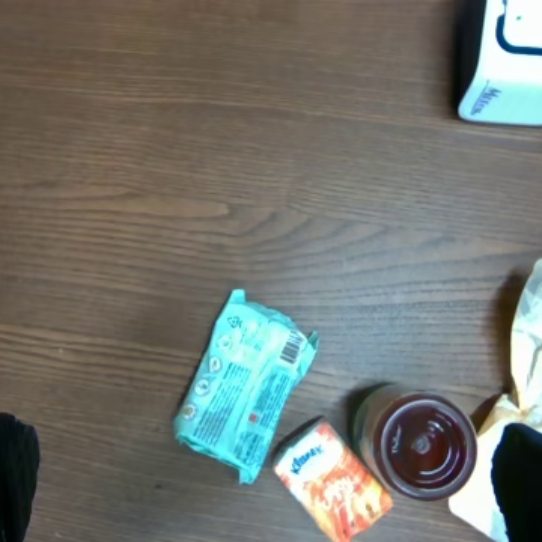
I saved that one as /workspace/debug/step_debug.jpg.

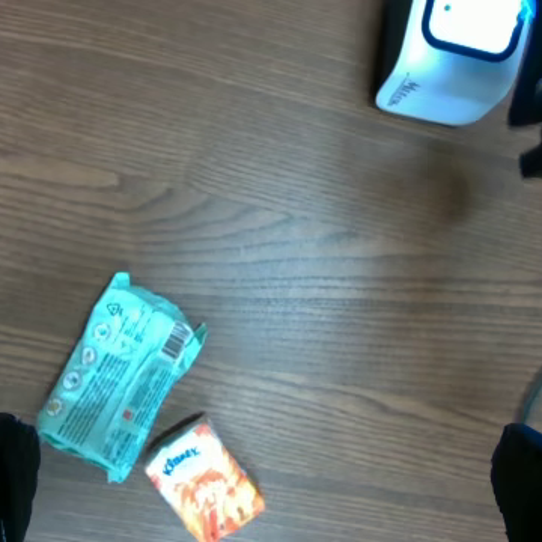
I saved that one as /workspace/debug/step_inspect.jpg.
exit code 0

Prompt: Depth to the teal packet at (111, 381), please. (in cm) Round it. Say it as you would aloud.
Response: Thirty-three centimetres

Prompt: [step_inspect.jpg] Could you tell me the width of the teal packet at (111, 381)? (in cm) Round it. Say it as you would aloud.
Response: Seven centimetres

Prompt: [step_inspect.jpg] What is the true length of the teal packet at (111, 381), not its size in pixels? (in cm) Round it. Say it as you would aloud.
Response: Twelve centimetres

